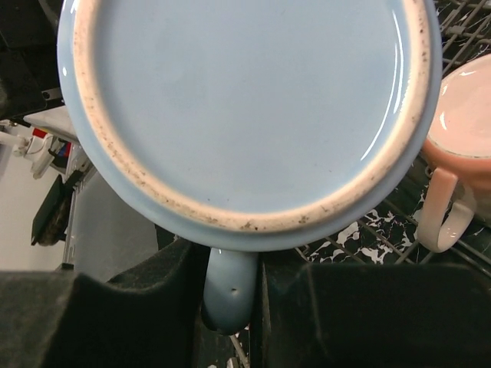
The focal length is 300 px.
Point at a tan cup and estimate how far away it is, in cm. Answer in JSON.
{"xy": [457, 145], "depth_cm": 17.1}
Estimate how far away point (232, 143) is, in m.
0.08
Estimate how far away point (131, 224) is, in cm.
64.8
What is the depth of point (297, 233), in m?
0.08
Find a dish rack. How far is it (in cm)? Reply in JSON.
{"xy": [380, 238], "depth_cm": 27.8}
